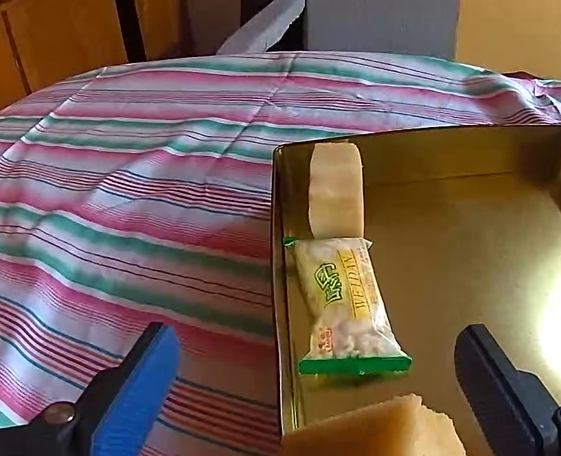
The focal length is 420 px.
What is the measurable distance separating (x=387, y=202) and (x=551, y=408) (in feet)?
0.88

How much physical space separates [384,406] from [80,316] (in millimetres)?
234

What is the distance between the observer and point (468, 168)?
0.34 meters

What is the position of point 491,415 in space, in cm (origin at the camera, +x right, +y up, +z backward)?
(4.8, -4.4, -8.2)

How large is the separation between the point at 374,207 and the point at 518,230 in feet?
0.39

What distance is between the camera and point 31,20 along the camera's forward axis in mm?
701

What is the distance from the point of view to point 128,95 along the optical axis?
54.1 centimetres

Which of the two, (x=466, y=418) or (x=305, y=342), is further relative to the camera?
(x=305, y=342)

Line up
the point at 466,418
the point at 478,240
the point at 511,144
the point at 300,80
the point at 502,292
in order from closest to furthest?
1. the point at 466,418
2. the point at 502,292
3. the point at 478,240
4. the point at 511,144
5. the point at 300,80

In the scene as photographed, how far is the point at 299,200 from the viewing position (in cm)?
32.1

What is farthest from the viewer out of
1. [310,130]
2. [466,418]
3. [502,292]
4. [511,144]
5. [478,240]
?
[310,130]

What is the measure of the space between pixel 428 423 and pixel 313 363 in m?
0.09

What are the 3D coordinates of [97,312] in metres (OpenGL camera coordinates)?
(-0.133, -0.061, -0.282)

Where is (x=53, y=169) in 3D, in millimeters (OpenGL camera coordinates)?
(-258, 63, -427)

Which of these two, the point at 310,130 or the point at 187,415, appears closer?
the point at 187,415

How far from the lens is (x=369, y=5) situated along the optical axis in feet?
2.91

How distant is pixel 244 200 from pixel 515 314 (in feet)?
0.76

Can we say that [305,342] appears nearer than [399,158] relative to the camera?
Yes

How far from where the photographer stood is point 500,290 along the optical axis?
0.26m

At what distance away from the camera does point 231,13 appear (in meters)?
1.28

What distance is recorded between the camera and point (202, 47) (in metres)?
1.39

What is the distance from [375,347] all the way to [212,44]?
137.7 cm

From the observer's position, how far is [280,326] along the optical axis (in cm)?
20.7
